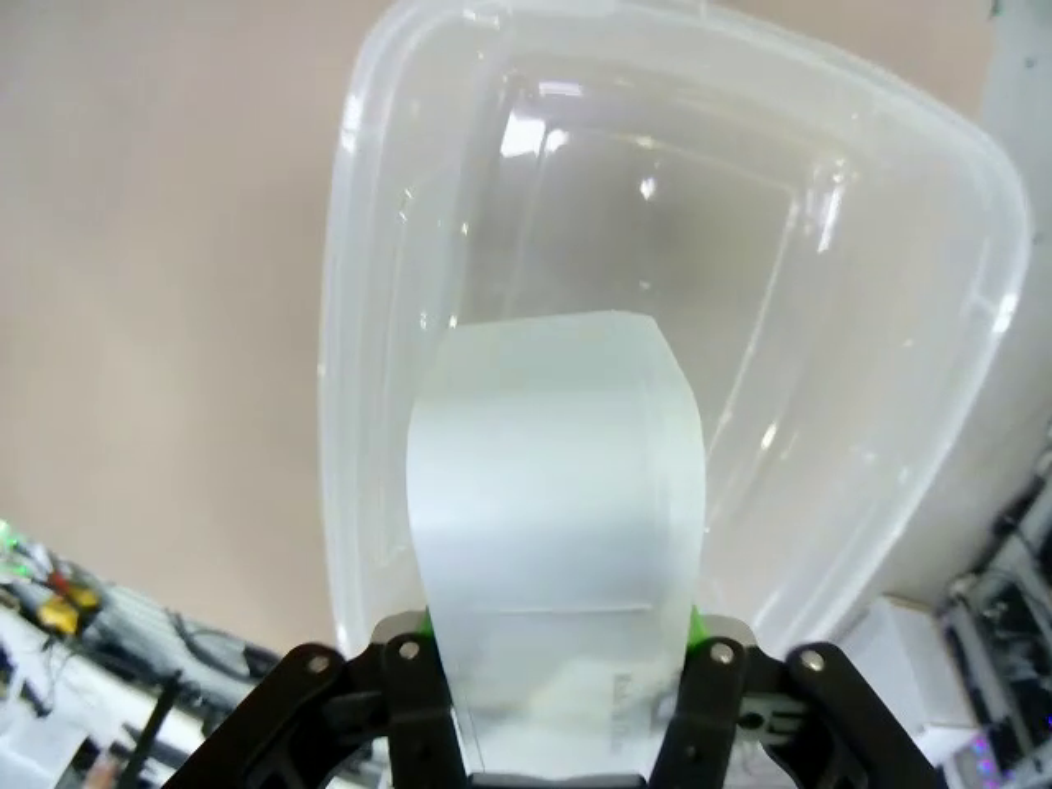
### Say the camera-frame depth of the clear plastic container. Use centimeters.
24.5 cm

